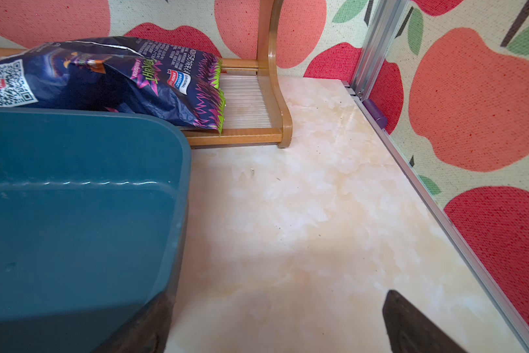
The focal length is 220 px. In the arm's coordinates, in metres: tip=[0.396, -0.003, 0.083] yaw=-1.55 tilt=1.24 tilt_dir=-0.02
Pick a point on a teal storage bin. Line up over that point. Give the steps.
Teal storage bin: pixel (75, 182)
Going straight down, the gripper lands at: (262, 339)
Gap right in the image ≈ -0.173 m
Gap up in the image ≈ 0.101 m
Image right, in the arm's axes = (cos(yaw), sin(yaw)) = (cos(-1.55), sin(-1.55)) = (0.021, -1.000)
Image up, in the arm's axes = (-sin(yaw), cos(yaw)) = (1.000, 0.021)
Move = gap right × image right + gap up × image up = -0.173 × (0.021, -1.000) + 0.101 × (1.000, 0.021) = (0.097, 0.175) m
New position = tip + move = (0.396, -0.003) + (0.097, 0.175) = (0.493, 0.172) m
Length of the move = √(0.097² + 0.175²) = 0.200 m
Lined up before moving (within 0.02 m)? 0.200 ≥ 0.02, so no
